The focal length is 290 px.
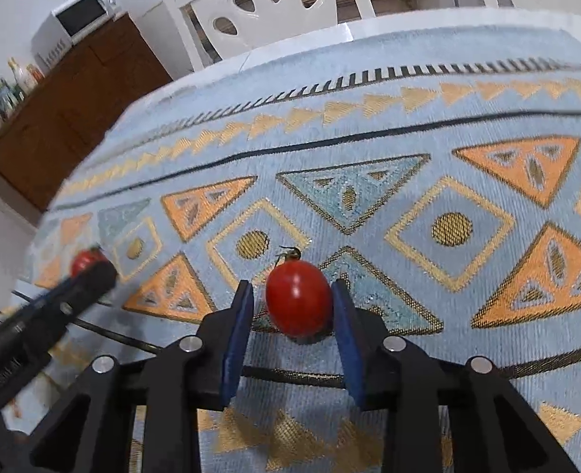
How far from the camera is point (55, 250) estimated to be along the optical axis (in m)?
0.26

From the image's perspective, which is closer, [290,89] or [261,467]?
[261,467]

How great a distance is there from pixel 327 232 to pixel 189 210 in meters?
0.10

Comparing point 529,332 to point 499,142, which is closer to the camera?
point 529,332

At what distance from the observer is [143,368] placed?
70mm

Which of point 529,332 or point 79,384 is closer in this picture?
point 79,384

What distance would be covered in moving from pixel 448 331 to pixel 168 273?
0.502 feet

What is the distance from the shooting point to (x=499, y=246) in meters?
0.10

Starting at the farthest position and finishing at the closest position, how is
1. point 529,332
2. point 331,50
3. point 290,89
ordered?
point 331,50, point 290,89, point 529,332

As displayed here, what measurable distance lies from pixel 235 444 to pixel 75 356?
15.0 centimetres

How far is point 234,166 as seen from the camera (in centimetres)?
19.0

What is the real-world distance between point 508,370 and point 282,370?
93 millimetres

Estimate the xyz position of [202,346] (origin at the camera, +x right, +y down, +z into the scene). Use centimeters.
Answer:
(-2.5, 3.2, 7.8)

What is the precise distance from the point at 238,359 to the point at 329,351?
1.75 inches

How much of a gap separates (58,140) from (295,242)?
128.6 centimetres

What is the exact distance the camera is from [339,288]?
114mm

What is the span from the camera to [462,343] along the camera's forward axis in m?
0.09

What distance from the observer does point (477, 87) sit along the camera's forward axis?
14.5 centimetres

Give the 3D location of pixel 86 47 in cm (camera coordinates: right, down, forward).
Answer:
(-98.4, -87.9, 93.1)

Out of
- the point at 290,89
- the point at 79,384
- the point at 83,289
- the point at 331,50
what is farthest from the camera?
the point at 331,50

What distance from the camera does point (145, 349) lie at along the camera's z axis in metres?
0.15

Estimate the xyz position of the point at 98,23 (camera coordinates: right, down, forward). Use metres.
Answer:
(-1.013, -1.085, 0.981)

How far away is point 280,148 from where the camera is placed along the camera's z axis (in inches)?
7.13
